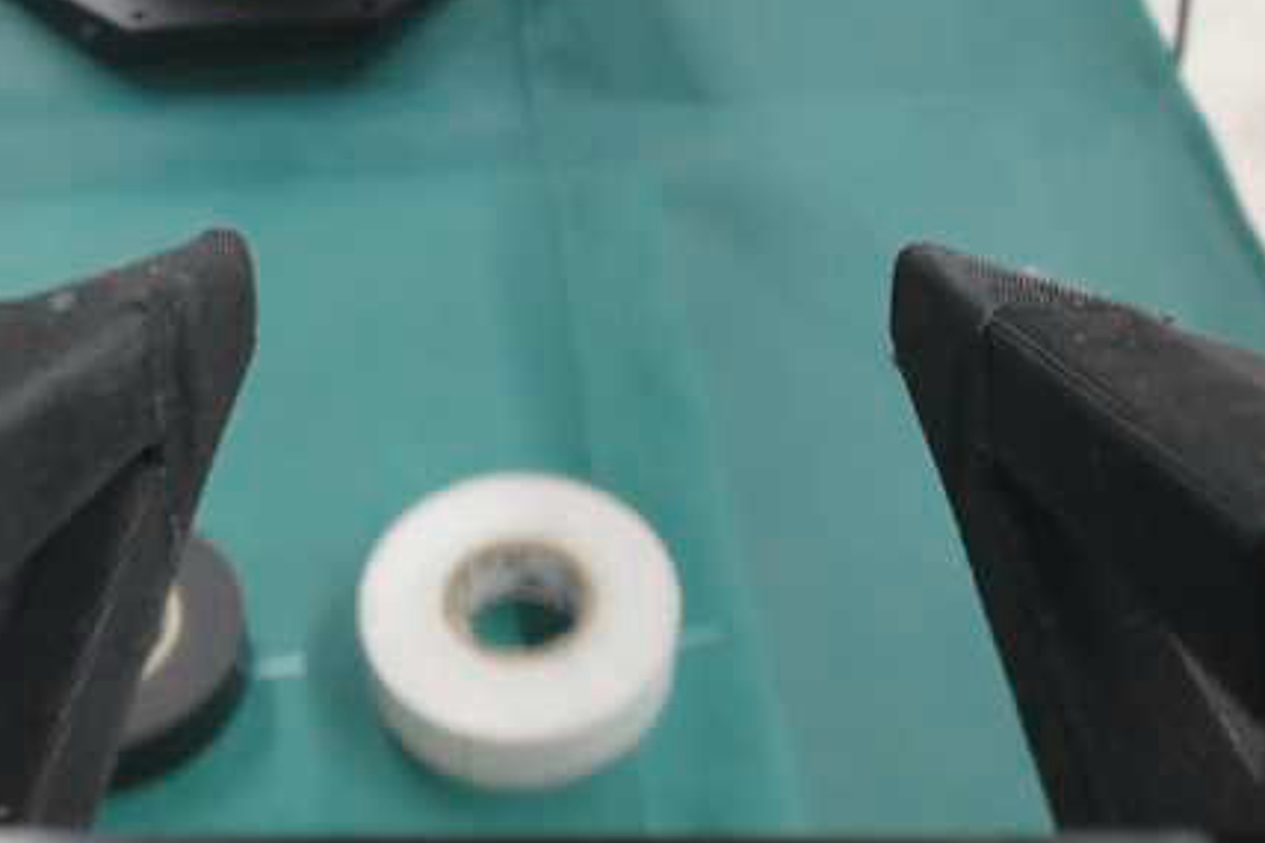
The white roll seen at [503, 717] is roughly 7.6 cm across.
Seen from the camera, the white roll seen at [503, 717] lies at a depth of 43.6 cm.
